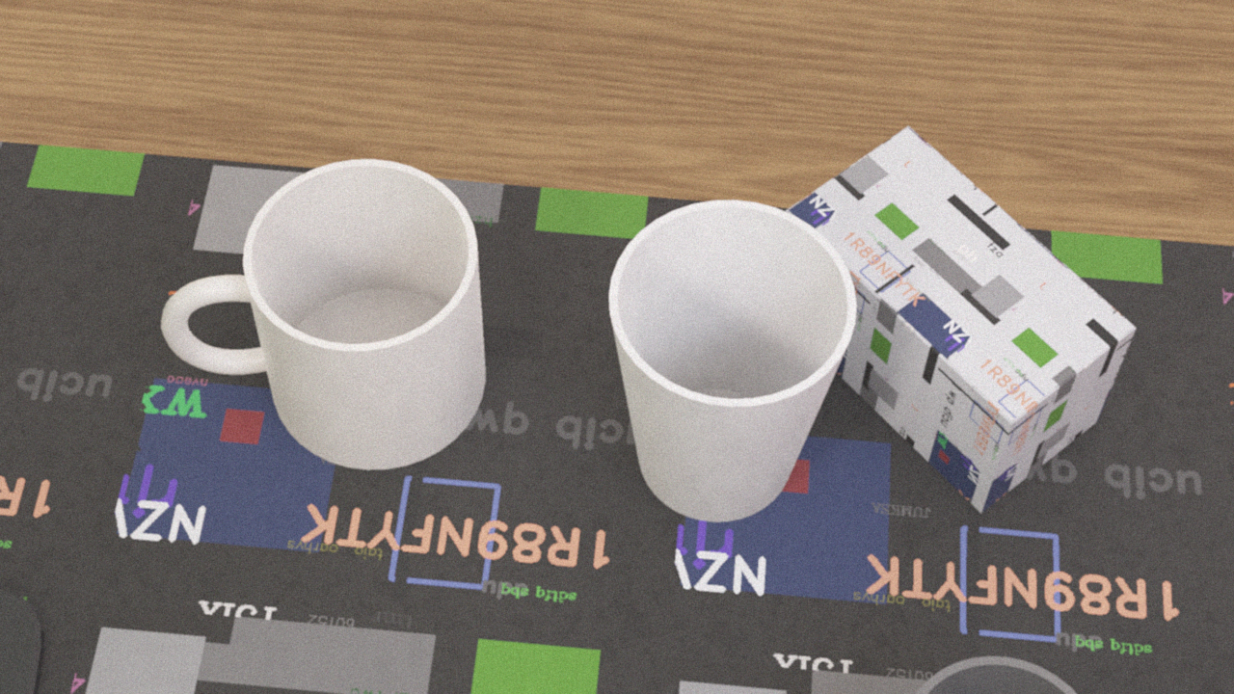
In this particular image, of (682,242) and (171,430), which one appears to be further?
(171,430)

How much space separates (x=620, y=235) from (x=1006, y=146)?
47.76 inches

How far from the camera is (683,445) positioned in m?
0.791

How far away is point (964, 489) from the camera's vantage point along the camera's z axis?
0.855 m

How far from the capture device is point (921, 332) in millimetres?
815

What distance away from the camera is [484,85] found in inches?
82.62

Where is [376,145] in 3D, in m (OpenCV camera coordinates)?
(-0.232, -0.194, 2.057)

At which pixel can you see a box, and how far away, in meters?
[963, 320], 0.818 meters

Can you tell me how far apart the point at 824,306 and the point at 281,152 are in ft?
4.340

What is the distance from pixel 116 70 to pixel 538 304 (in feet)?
4.280

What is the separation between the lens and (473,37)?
2.131 m

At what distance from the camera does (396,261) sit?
88.6 centimetres

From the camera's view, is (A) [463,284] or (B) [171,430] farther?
(B) [171,430]

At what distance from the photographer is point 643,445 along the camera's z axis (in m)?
0.825

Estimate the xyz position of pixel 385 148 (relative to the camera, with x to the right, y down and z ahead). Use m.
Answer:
(-0.223, -0.191, 2.055)

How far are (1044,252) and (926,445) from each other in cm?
9.1

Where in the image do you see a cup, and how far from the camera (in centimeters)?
(727, 338), 85.5 centimeters

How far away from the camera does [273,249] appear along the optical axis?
32.97 inches
